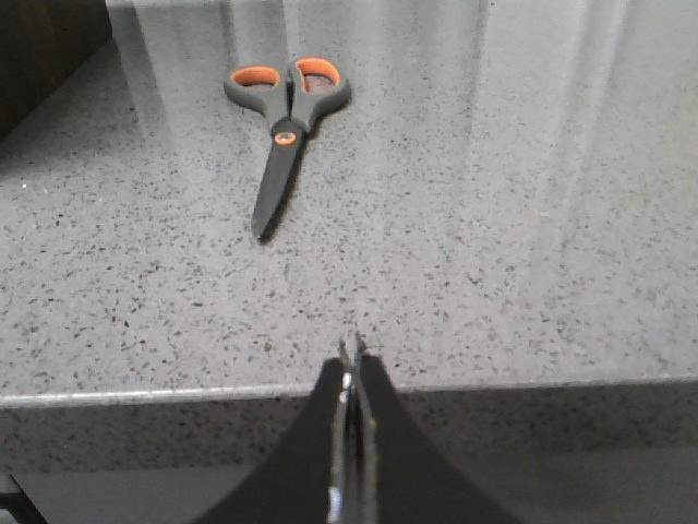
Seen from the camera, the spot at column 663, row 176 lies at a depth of 26.1 cm.
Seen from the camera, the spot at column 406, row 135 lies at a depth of 29.9 cm.
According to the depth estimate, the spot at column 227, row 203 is 24.6 cm from the camera.
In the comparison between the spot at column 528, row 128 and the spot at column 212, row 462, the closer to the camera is the spot at column 212, row 462.
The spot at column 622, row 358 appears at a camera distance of 17.2 cm.
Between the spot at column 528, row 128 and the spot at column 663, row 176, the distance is 7.5 cm.
